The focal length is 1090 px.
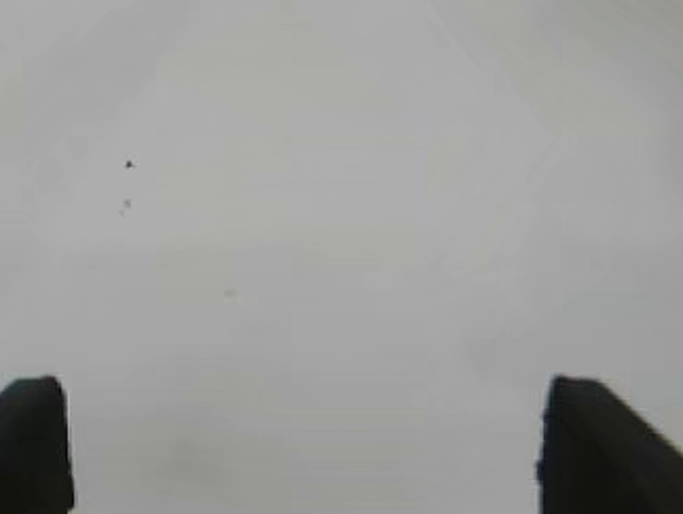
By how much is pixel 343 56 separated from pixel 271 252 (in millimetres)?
102

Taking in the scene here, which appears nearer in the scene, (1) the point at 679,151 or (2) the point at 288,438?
(2) the point at 288,438

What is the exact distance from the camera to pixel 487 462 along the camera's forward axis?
0.35m

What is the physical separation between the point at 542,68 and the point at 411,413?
0.534 ft

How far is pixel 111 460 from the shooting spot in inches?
14.34

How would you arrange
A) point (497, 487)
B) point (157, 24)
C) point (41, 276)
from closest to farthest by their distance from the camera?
1. point (497, 487)
2. point (41, 276)
3. point (157, 24)

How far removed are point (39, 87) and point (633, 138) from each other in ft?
0.80

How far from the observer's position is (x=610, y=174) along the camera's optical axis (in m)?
0.41

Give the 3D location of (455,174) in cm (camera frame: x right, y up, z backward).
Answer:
(4.4, 3.2, -42.0)

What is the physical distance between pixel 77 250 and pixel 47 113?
73mm

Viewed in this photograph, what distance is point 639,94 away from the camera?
0.44 metres

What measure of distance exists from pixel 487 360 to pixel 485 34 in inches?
6.08

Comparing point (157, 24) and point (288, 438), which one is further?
point (157, 24)

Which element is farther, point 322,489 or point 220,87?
point 220,87

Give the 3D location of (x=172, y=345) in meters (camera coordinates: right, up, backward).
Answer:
(-0.060, -0.031, -0.386)

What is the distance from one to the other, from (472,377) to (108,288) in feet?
0.45

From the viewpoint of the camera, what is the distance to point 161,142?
0.44 m

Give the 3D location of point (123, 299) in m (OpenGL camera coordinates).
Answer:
(-0.080, -0.015, -0.399)

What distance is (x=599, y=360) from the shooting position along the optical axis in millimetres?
372

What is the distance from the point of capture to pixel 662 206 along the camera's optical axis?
0.41 meters

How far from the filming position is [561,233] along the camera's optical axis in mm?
401

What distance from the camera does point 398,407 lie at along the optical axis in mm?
367

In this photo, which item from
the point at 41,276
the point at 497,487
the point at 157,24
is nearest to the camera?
the point at 497,487
